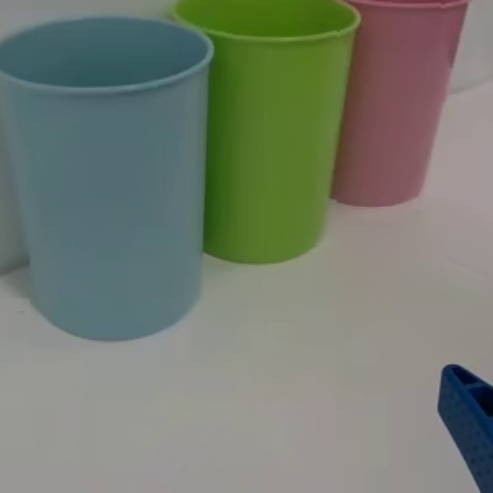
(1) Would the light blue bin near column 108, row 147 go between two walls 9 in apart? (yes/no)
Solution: Yes
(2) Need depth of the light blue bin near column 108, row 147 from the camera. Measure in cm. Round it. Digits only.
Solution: 43
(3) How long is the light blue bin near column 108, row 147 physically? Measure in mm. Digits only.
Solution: 265
